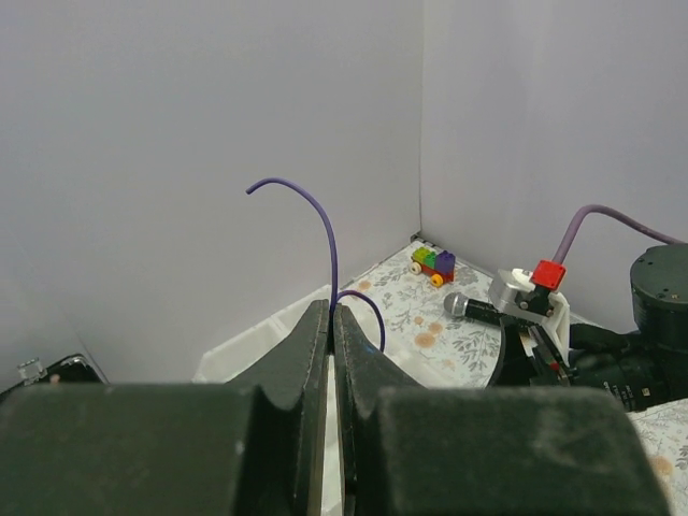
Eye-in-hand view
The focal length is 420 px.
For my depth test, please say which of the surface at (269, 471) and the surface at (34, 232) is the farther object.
surface at (34, 232)
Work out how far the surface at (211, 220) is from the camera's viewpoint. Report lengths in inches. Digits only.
27.8
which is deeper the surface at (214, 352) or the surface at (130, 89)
surface at (214, 352)
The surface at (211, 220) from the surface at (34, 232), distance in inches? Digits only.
9.7
